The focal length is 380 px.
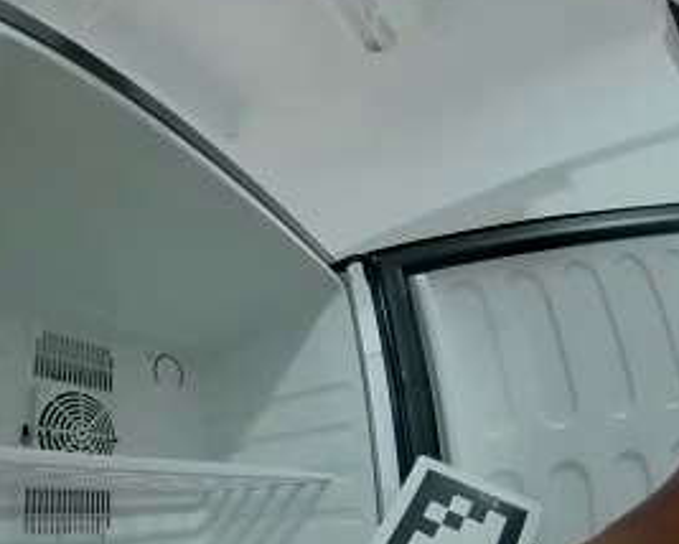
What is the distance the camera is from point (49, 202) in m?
0.246

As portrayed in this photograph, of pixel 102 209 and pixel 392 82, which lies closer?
pixel 102 209

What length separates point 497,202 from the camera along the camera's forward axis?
2117mm

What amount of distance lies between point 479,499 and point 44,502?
1.084ft

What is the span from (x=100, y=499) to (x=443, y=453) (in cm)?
34.6

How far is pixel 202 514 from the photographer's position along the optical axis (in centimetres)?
37.4

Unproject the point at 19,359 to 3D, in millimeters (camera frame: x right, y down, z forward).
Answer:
(-289, 62, 267)

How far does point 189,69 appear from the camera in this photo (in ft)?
7.514

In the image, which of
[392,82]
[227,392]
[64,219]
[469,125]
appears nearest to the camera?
[64,219]

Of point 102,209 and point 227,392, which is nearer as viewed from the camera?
point 102,209

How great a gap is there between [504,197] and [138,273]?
2.075m

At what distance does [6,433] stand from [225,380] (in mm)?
276

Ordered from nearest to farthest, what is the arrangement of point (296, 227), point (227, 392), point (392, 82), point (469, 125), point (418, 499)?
point (418, 499)
point (296, 227)
point (227, 392)
point (469, 125)
point (392, 82)

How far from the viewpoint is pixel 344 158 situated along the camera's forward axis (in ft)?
7.913

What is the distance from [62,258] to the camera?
0.289 m

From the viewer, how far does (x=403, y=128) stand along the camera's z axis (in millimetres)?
2368

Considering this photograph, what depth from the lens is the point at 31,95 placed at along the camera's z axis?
19.0 cm

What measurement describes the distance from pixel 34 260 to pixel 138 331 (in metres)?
0.163

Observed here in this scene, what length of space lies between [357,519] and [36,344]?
0.372 meters

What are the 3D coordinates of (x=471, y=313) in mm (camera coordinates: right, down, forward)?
(143, 40, 435)

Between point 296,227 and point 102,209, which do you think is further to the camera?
point 296,227

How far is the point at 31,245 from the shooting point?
0.866 ft

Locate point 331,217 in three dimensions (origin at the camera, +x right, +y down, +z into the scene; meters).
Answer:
(-0.040, -0.314, 2.357)
